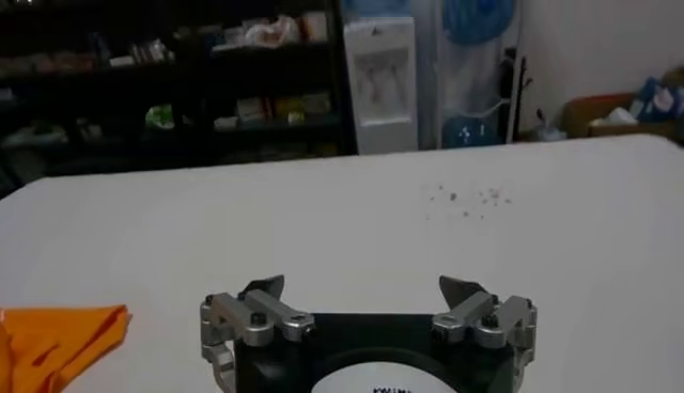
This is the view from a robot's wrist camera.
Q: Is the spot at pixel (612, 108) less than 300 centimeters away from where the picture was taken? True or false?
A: True
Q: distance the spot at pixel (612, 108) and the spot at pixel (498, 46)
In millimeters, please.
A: Straight line: 667 millimeters.
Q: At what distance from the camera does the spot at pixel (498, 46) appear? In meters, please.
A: Depth: 1.767 meters.
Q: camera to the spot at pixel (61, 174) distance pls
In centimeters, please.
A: Roughly 113.4 centimeters.
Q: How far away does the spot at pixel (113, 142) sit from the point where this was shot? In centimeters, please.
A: Approximately 188.9 centimeters.
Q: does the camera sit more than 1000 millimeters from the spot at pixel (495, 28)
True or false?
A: True
